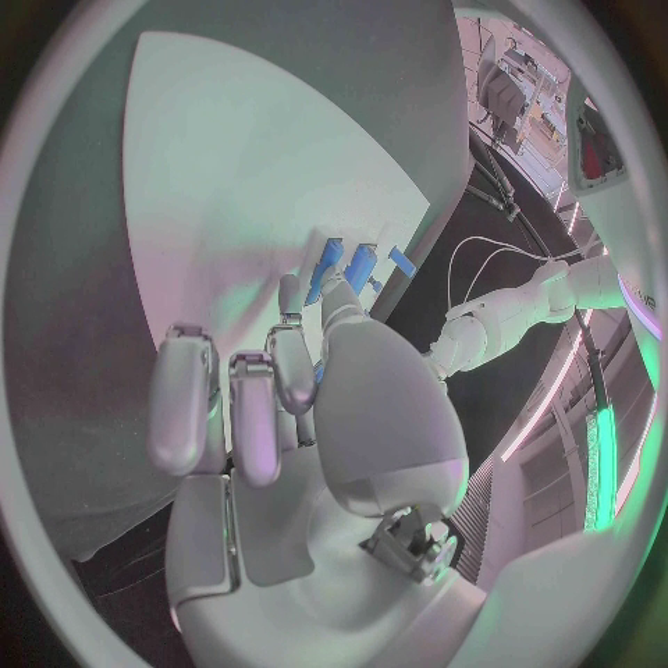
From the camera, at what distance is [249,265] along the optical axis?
0.331ft

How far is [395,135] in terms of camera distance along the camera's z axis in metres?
0.115

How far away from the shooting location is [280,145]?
0.227ft

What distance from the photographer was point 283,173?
8.0 cm

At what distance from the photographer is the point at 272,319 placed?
150 millimetres

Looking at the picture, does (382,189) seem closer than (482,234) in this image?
Yes

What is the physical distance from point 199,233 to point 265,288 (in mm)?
58

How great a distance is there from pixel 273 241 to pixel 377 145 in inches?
3.85

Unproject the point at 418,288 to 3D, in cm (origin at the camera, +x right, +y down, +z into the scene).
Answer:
(37.3, -14.7, 71.1)

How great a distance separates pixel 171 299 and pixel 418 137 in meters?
0.228

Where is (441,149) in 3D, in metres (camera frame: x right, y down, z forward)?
(0.159, -0.205, 0.184)

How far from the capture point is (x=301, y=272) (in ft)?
0.459

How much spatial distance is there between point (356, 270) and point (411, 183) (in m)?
0.125

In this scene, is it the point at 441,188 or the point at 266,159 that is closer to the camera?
the point at 266,159

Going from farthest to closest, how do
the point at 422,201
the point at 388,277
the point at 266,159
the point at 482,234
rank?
the point at 482,234 > the point at 388,277 > the point at 422,201 > the point at 266,159

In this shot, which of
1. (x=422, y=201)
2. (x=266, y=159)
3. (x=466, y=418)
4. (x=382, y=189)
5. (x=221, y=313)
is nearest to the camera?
(x=266, y=159)

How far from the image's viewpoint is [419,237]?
362 mm

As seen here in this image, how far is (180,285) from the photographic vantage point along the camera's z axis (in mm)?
74

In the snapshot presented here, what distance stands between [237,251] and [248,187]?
28mm

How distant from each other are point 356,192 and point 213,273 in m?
0.112

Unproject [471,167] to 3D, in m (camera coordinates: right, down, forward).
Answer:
(0.449, -0.414, 0.395)

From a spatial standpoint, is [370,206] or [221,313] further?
[370,206]

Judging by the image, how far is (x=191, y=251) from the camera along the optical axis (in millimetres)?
69
